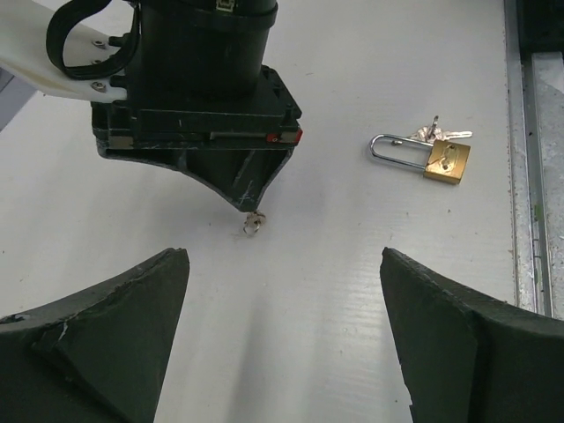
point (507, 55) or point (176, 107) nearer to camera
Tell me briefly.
Point (176, 107) is closest.

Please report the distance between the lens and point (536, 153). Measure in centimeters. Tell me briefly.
25.5 centimetres from the camera.

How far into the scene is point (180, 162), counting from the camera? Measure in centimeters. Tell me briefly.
The camera is 18.5 centimetres from point (180, 162).

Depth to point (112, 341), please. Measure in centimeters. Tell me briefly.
About 8.6 centimetres from the camera.

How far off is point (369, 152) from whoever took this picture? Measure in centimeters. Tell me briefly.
I'd estimate 28.5 centimetres.

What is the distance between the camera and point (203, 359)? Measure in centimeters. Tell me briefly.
Estimated at 25.4 centimetres.

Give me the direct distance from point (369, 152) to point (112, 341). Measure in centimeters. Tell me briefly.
Close to 24.5 centimetres.

